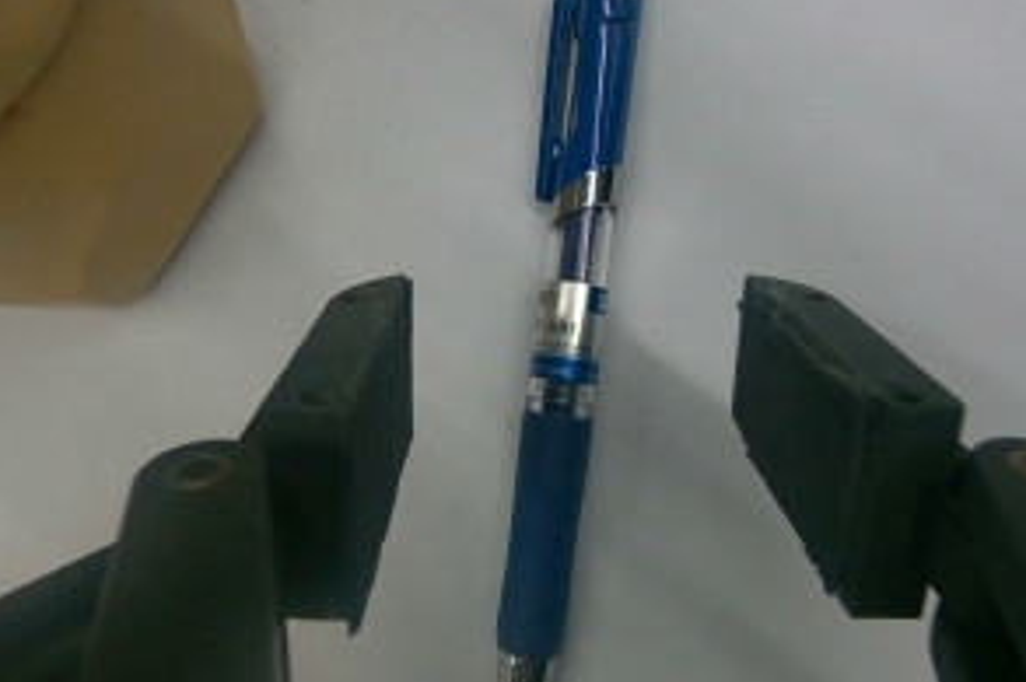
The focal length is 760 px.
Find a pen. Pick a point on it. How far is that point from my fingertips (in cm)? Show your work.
Where the fingertips would meet: pixel (570, 333), depth ≈ 11.2 cm
Pen: pixel (597, 1), depth ≈ 13.3 cm
Forward = object depth - fingertip depth = 13.3 - 11.2 = 2.1 cm
Right of the fingertips ≈ 0.6 cm
Down from the fingertips ≈ -5.7 cm
Total distance = √(forward² + right² + down²) = √(2.1² + 0.6² + (-5.7)²) = 6.1 cm
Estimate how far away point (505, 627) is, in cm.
12.0
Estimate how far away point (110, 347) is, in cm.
13.9
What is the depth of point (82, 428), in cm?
13.8
